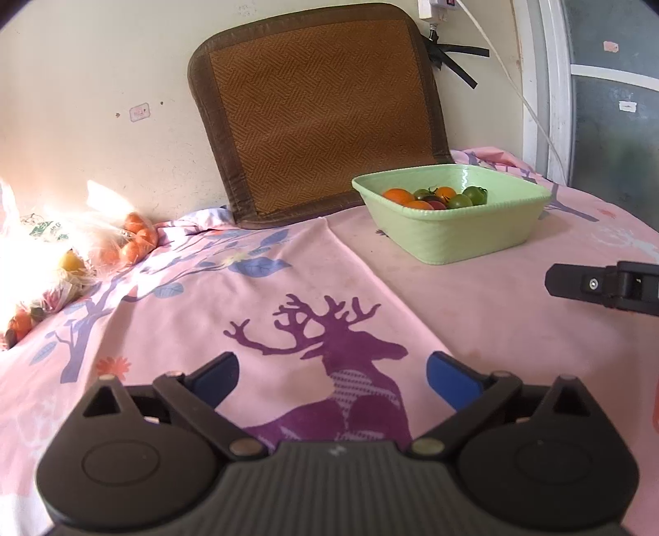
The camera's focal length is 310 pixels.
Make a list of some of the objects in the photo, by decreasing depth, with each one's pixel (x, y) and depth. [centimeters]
- black strap: [436, 52]; 41.0 cm
- brown woven chair: [293, 108]; 40.4 cm
- orange tomato: [150, 236]; 40.2 cm
- orange tomato: [133, 223]; 39.1 cm
- orange tomato: [145, 246]; 38.4 cm
- orange tomato: [130, 253]; 36.1 cm
- orange tomato: [109, 255]; 33.7 cm
- orange fruit: [445, 193]; 33.2 cm
- green tomato: [478, 196]; 32.7 cm
- green tomato: [460, 201]; 30.7 cm
- orange fruit: [400, 196]; 28.6 cm
- light green plastic basin: [515, 205]; 21.6 cm

